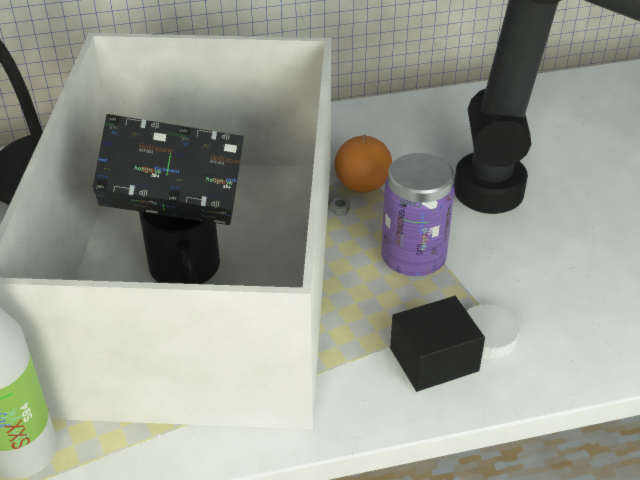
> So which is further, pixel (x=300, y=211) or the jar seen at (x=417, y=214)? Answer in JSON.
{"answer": "pixel (x=300, y=211)"}
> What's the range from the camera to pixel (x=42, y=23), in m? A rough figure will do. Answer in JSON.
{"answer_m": 1.20}
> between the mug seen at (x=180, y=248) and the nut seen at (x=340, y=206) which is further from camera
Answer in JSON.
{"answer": "nut"}
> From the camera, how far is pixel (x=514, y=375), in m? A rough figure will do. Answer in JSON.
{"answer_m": 0.87}
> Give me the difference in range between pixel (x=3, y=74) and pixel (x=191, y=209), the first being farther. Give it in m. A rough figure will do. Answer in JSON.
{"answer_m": 0.36}
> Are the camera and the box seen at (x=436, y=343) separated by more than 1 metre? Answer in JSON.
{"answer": false}
